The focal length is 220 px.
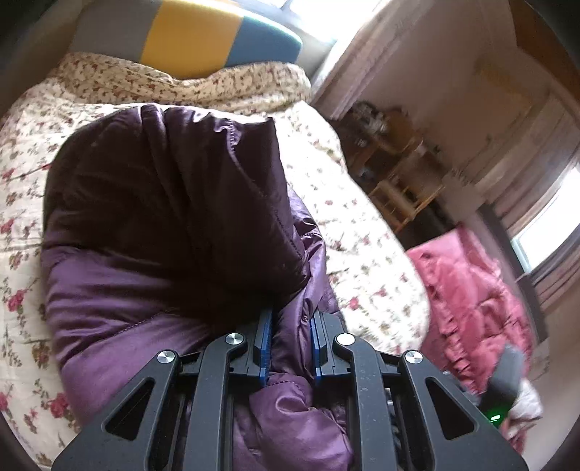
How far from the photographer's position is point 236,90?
2.718 ft

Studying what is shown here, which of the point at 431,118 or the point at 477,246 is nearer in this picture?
the point at 477,246

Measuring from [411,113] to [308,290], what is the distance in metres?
2.595

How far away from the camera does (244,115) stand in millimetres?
863

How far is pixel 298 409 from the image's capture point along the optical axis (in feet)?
0.222

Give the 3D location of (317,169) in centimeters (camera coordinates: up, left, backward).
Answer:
(18.0, -6.8, -53.8)

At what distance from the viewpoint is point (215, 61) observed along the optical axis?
26.98 inches

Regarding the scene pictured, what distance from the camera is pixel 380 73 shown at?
4.479 feet

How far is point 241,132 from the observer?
8.9 centimetres

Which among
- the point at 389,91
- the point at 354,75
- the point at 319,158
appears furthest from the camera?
the point at 389,91

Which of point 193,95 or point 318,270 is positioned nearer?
point 318,270

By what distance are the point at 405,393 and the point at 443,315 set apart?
30.09 inches

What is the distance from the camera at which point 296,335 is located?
9.0 cm

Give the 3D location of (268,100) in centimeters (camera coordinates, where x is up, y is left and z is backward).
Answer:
(65.6, 10.4, -89.0)

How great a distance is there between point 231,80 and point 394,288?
1000mm

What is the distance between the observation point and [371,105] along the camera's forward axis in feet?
5.370

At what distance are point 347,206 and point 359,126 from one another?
1275 millimetres
